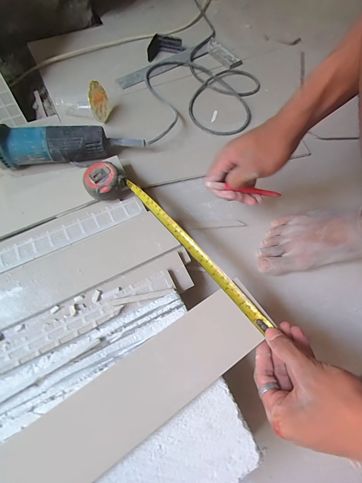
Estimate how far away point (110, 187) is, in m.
0.354
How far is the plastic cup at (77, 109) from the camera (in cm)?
54.4
